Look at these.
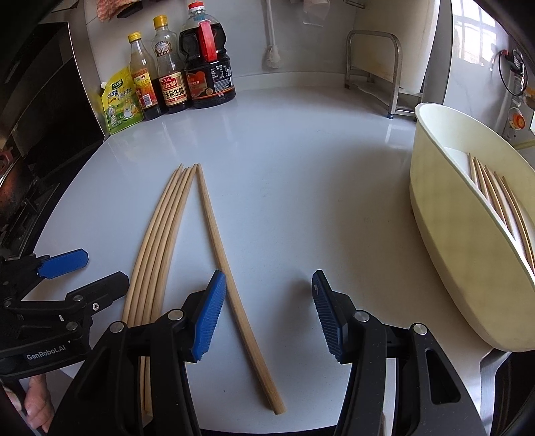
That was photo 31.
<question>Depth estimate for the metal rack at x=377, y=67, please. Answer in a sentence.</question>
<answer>The metal rack at x=377, y=67 sits 261 mm from the camera.</answer>
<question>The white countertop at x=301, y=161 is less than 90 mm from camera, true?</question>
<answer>no</answer>
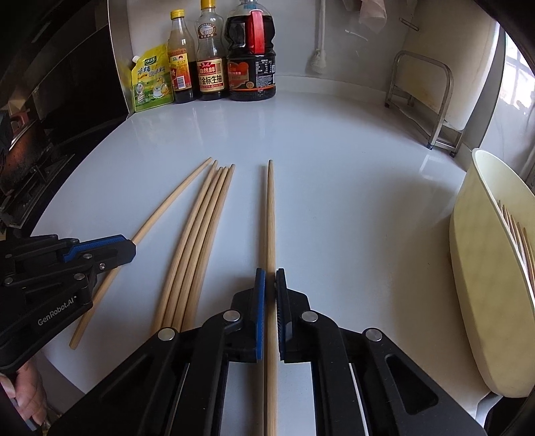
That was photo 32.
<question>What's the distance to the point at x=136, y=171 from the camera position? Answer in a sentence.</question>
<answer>Along the camera's viewing axis, the point at x=136, y=171 is 219 mm out.</answer>
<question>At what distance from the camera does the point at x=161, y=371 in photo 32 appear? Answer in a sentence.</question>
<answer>In camera coordinates, the point at x=161, y=371 in photo 32 has a depth of 47 mm.</answer>
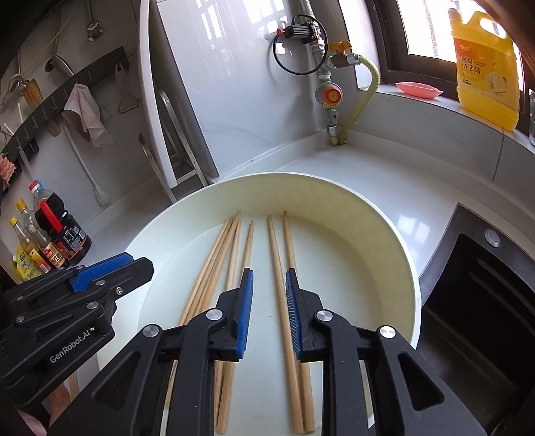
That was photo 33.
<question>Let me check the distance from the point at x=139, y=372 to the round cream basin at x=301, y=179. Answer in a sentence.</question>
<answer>As the crow flies, the point at x=139, y=372 to the round cream basin at x=301, y=179 is 217 mm.</answer>
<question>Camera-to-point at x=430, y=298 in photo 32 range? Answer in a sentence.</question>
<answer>The distance between the lens and the point at x=430, y=298 in photo 32 is 116 mm.</answer>
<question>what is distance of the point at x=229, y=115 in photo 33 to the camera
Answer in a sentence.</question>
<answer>The point at x=229, y=115 in photo 33 lies at roughly 310 mm from the camera.</answer>
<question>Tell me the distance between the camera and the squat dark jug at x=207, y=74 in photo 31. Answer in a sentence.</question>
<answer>Looking through the camera, the squat dark jug at x=207, y=74 in photo 31 is about 308 mm away.</answer>
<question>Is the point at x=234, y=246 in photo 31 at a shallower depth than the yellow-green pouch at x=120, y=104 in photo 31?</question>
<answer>yes</answer>
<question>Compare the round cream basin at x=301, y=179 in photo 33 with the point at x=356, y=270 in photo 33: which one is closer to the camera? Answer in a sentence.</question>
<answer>Of the round cream basin at x=301, y=179 in photo 33 and the point at x=356, y=270 in photo 33, the shallower in depth is the point at x=356, y=270 in photo 33.</answer>
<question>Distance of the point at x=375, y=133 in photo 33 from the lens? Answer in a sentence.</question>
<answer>The estimated depth of the point at x=375, y=133 in photo 33 from the camera is 360 mm.</answer>
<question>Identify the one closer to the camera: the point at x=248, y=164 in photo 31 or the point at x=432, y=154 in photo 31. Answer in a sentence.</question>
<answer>Of the point at x=248, y=164 in photo 31 and the point at x=432, y=154 in photo 31, nearest the camera position is the point at x=432, y=154 in photo 31.</answer>
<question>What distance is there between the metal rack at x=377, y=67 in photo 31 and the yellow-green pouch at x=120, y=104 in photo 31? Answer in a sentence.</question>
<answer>The distance of the metal rack at x=377, y=67 in photo 31 from the yellow-green pouch at x=120, y=104 in photo 31 is about 616 mm.</answer>
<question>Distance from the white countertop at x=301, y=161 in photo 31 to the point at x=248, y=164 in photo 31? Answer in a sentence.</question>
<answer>The distance of the point at x=248, y=164 in photo 31 from the white countertop at x=301, y=161 in photo 31 is about 58 mm.</answer>
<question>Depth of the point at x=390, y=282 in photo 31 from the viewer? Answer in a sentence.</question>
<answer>The point at x=390, y=282 in photo 31 appears at a camera distance of 120 mm.</answer>
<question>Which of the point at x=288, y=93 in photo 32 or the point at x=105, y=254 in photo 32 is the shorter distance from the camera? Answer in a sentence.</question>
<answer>In the comparison between the point at x=288, y=93 in photo 32 and the point at x=105, y=254 in photo 32, the closer to the camera is the point at x=105, y=254 in photo 32.</answer>
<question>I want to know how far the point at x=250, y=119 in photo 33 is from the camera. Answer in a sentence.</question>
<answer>The range from the camera to the point at x=250, y=119 in photo 33 is 335 mm.</answer>
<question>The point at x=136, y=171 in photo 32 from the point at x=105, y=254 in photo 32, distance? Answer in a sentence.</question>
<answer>A string stretched from the point at x=136, y=171 in photo 32 to the point at x=105, y=254 in photo 32 would measure 156 mm.</answer>
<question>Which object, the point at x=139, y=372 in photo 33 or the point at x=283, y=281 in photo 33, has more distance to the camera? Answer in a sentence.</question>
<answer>From the camera's viewpoint, the farther of the point at x=139, y=372 in photo 33 and the point at x=283, y=281 in photo 33 is the point at x=283, y=281 in photo 33.</answer>
